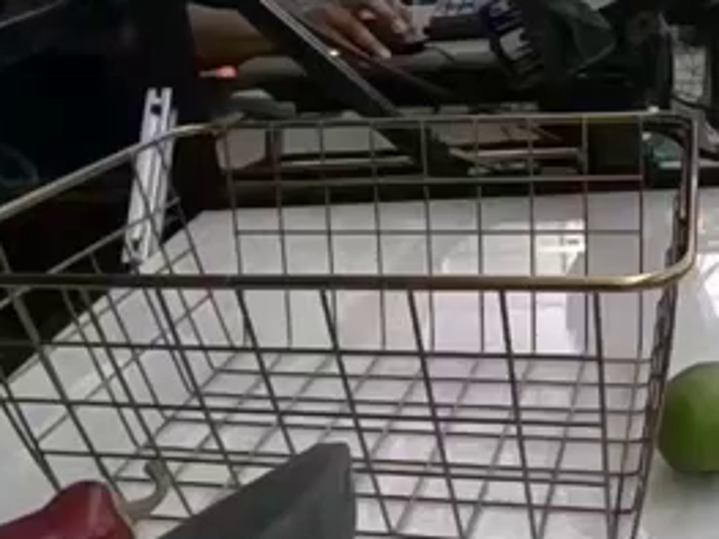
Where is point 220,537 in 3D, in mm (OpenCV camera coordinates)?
(-12, 24, 80)

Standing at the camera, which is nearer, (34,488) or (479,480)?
(479,480)

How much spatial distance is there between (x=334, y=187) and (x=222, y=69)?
189 millimetres

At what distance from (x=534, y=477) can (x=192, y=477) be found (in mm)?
158

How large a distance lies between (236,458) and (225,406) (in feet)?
0.17

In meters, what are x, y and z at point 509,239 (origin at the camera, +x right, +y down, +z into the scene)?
(0.116, -0.023, 0.672)

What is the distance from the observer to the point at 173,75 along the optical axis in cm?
85.6

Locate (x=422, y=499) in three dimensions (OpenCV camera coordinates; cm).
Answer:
(2.7, 9.7, 37.2)

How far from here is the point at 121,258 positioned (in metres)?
0.73

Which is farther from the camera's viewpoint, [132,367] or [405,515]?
[132,367]

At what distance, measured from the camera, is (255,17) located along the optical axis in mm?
818

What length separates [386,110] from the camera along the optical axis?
0.81 m

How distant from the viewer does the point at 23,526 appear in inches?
13.67

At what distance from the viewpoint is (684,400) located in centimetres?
34.3

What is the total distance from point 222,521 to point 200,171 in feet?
2.59

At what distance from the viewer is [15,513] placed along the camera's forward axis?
413 millimetres

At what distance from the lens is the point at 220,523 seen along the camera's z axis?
8.4 centimetres

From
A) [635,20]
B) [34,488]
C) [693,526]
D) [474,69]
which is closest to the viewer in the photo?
[693,526]

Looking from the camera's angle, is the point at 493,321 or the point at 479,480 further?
the point at 493,321

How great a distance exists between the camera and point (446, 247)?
66.9 cm

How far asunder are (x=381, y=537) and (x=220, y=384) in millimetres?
177

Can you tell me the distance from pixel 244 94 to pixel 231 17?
0.07 m

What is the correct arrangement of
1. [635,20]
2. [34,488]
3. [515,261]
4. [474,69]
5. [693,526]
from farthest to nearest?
1. [474,69]
2. [515,261]
3. [635,20]
4. [34,488]
5. [693,526]
